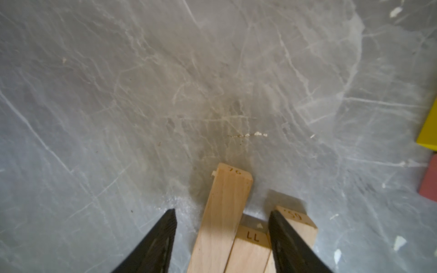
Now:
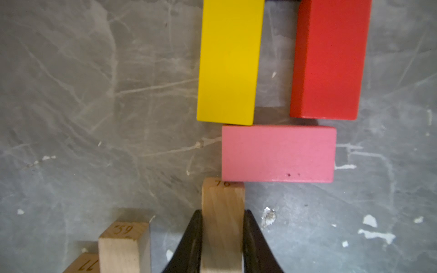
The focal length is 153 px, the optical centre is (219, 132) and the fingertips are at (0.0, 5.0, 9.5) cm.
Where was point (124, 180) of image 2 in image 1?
[322, 174]
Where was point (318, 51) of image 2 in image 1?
out of view
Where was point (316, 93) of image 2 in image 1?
out of view
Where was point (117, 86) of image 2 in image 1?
[348, 92]
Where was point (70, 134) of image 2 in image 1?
[289, 120]
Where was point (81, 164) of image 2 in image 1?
[288, 149]
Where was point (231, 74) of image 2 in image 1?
out of view
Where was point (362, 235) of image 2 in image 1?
out of view
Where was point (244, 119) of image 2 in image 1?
out of view
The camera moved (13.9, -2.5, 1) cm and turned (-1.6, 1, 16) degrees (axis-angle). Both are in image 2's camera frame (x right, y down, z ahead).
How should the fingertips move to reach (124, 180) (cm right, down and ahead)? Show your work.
Match in image 1: (322, 174)
Lens distortion: small
Without the rotation = (322, 174) rotated by (1.6, -1, -16) degrees = (325, 140)
Parallax in x = 325 - 124 = 201 px
Pixels from centre = 325 - 219 = 106 px
Depth = (focal length · move right - pixels from centre · move ahead) / parallax = (153 · 13.9 - 106 · 1) / 201 = (2126.7 - 106) / 201 = 2020.7 / 201 = 10.1 cm
Right of the camera ≈ -6.4 cm
Down from the camera ≈ 3.0 cm
Offset = (right, down, depth) - fingertips = (-6.4, 3.0, 10.1) - (0.0, 5.0, 9.5) = (-6.4, -2.0, 0.6) cm
Between the fingers? no
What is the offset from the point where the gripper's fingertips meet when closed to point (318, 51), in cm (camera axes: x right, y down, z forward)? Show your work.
Match in image 1: out of view, so can't triangulate
Depth ≈ 7.6 cm
Right of the camera ≈ 4.9 cm
Down from the camera ≈ -3.8 cm
Offset = (right, down, depth) - fingertips = (4.9, -3.8, 7.6) - (0.0, 5.0, 9.5) = (4.9, -8.8, -1.9) cm
Between the fingers? no
